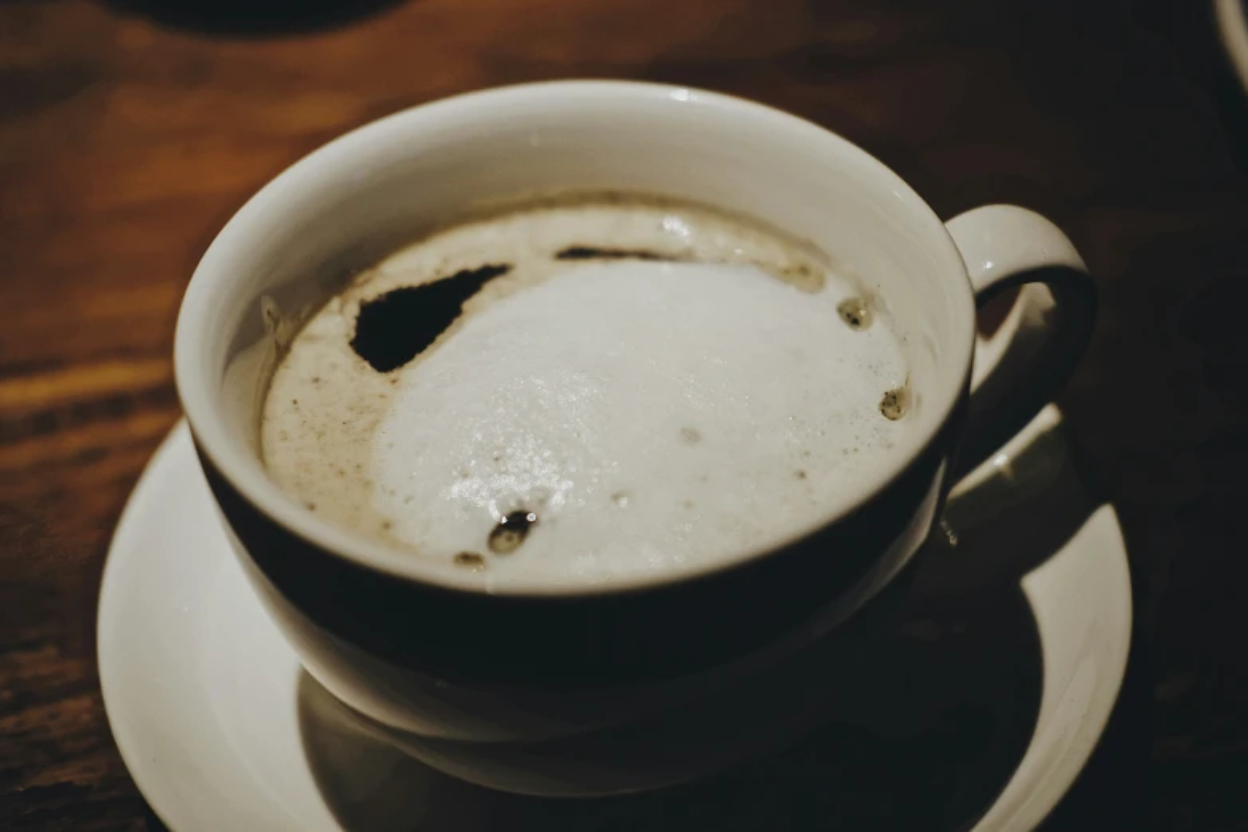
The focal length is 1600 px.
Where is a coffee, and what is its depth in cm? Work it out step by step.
Pixel: (587, 394)
Opposite edges: (266, 413), (902, 370)
Size in the image = sqrt((902 - 266)^2 + (413 - 370)^2) = 637 px
Actual size: about 8.4 cm
Distance = focal length * actual size / size in the image = 1600 * 8.4 / 637 = 21.1 cm
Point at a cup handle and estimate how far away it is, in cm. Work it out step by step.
Pixel: (1028, 324)
Opposite edges: (984, 461), (1032, 212)
Size in the image = sqrt((1032 - 984)^2 + (461 - 212)^2) = 254 px
Actual size: about 3.3 cm
Distance = focal length * actual size / size in the image = 1600 * 3.3 / 254 = 20.8 cm
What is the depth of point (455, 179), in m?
0.233
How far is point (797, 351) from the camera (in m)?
0.217
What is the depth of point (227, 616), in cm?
22.0
